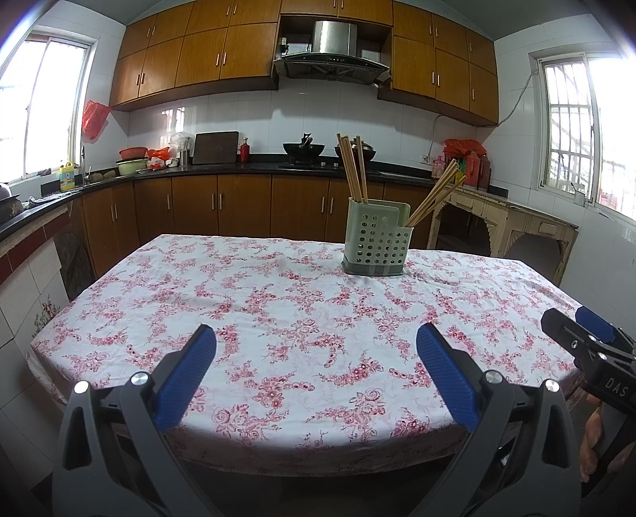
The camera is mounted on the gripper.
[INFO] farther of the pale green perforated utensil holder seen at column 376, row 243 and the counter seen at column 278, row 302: pale green perforated utensil holder
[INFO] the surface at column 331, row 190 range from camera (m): 1.58
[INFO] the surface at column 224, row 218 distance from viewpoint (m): 1.61
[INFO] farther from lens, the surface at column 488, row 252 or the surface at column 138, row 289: surface at column 488, row 252
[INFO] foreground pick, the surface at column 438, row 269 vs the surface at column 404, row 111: surface at column 438, row 269
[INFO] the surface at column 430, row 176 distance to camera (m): 2.07
